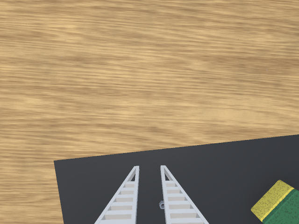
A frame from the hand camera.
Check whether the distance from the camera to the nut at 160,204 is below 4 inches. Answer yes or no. No.
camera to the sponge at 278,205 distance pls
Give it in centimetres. 20.7 centimetres.
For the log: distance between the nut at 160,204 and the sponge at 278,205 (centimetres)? 16.3 centimetres.
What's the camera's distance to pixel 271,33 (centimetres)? 21.3 centimetres.
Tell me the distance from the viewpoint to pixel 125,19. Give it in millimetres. 204 millimetres.
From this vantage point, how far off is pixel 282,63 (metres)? 0.217 metres.
